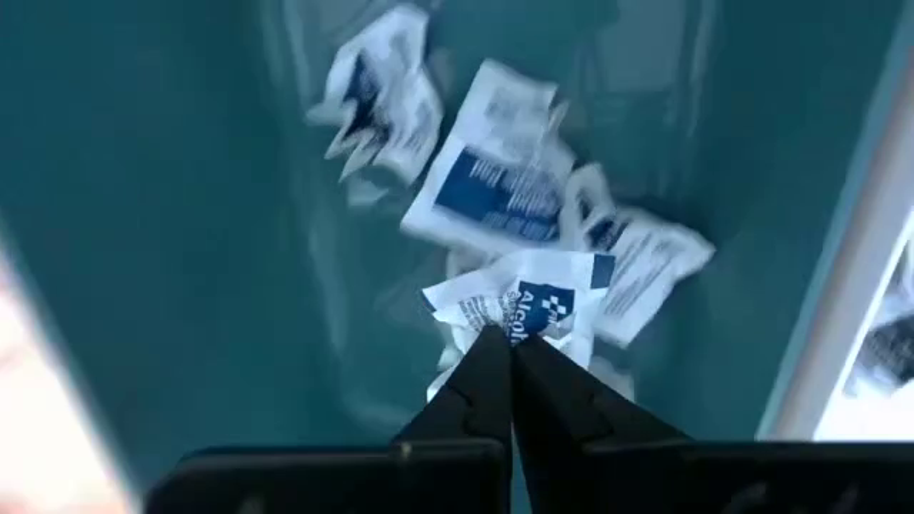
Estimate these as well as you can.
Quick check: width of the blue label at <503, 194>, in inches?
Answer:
0.7 in.
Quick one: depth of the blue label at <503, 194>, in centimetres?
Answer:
12.7 cm.
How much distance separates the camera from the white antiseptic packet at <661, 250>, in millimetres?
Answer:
130 mm.
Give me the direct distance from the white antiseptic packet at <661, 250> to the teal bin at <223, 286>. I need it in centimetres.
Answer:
11.9 cm.
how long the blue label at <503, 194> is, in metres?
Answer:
0.032 m.
